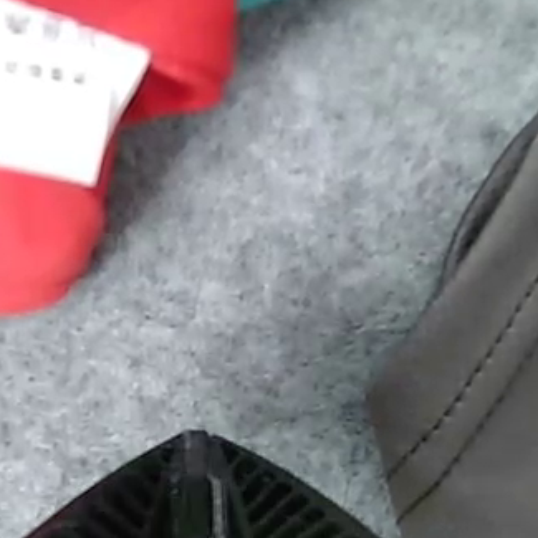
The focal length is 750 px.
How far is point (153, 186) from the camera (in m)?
0.118
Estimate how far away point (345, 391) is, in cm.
13.3
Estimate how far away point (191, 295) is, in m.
0.126
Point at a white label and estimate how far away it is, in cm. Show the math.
Pixel: (52, 81)
Endpoints: (10, 167), (64, 18)
Size in the image = sqrt((64 - 10)^2 + (167 - 18)^2) = 158 px
Real size: about 1.6 cm
Depth = focal length * real size / size in the image = 750 * 1.6 / 158 = 7.6 cm
